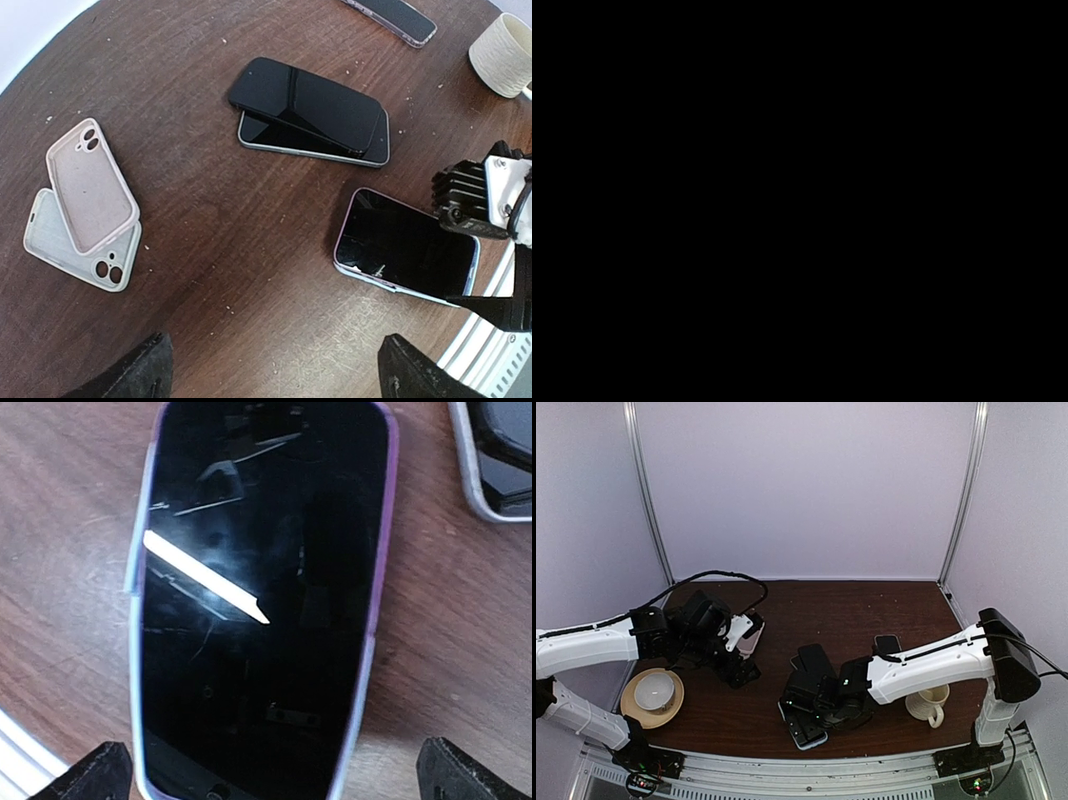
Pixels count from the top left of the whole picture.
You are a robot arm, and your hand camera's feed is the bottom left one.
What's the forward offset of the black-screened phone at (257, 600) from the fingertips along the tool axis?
around 2.8 cm
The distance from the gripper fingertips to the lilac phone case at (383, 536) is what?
around 7.2 cm
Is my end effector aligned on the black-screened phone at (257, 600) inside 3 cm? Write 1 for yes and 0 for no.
0
